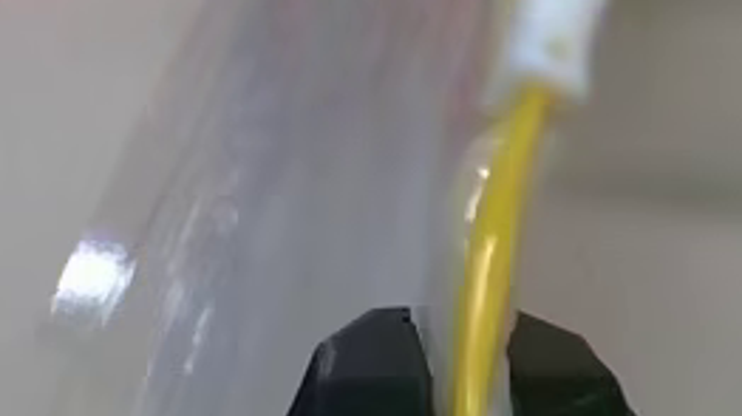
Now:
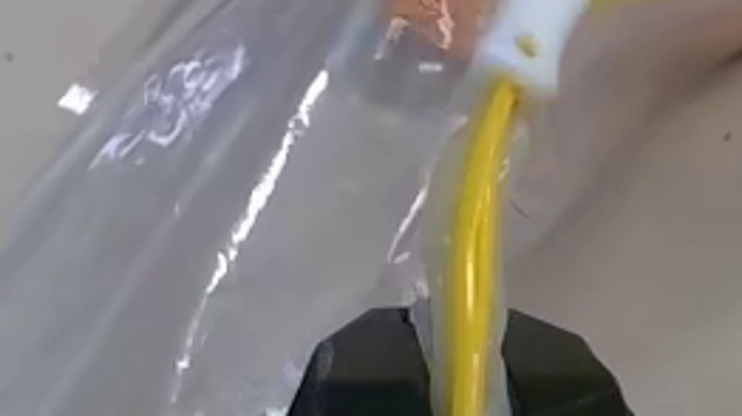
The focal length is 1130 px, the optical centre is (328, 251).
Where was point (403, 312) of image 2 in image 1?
on the gripper
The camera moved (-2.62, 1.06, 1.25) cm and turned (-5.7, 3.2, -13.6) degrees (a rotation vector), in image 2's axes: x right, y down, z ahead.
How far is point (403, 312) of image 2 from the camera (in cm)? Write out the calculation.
Same point in image 1: it moves with the camera, so can't triangulate
Estimated depth ≈ 8.3 cm
